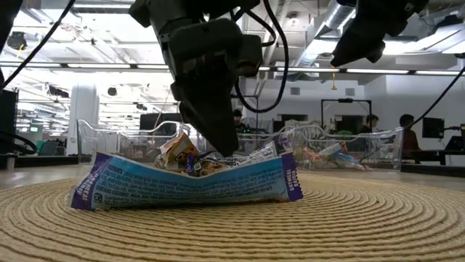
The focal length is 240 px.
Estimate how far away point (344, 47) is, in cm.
32.1
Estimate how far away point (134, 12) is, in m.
0.285
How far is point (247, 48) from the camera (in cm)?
26.8
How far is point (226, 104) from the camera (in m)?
0.239
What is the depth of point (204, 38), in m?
0.184
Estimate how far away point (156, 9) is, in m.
0.265
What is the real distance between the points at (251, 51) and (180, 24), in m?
0.083
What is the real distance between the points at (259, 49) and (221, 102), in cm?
8.2
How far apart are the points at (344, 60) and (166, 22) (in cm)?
25.4
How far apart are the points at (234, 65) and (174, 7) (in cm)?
9.1
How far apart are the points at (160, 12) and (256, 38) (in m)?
0.111
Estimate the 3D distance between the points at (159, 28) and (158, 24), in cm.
0.5
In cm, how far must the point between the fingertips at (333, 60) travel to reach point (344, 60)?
2.2
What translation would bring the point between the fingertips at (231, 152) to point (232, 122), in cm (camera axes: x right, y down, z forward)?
0.2, -3.2, -2.0
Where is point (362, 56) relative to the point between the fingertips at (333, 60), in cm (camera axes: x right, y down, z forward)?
4.7, -0.8, 1.0
